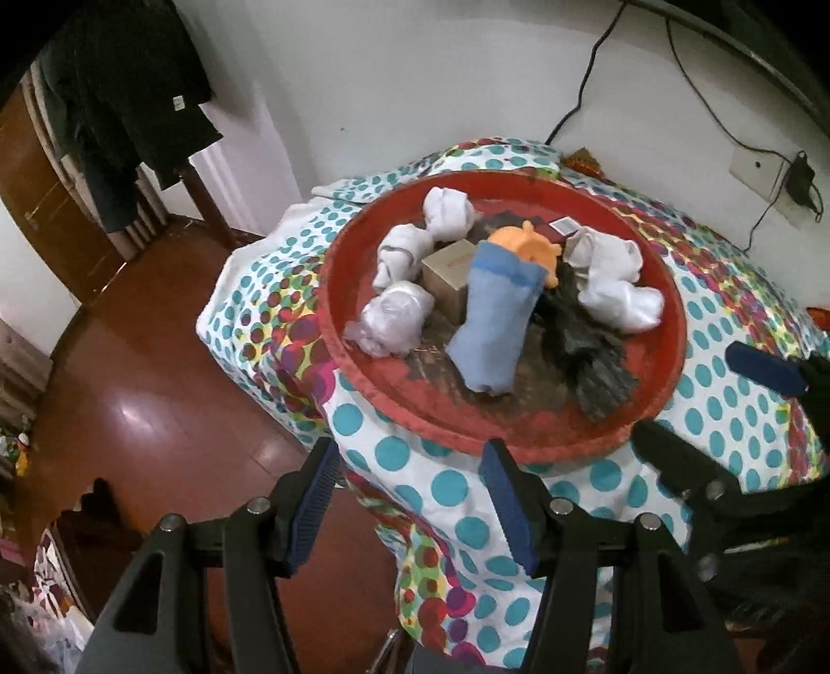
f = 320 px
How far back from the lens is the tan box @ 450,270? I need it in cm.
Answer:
23.2 cm.
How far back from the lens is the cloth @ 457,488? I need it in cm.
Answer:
19.4 cm.
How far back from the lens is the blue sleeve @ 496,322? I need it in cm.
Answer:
19.1 cm.
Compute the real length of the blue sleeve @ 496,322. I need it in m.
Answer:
0.092 m.
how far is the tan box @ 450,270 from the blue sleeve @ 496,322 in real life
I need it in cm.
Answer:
6.4 cm.
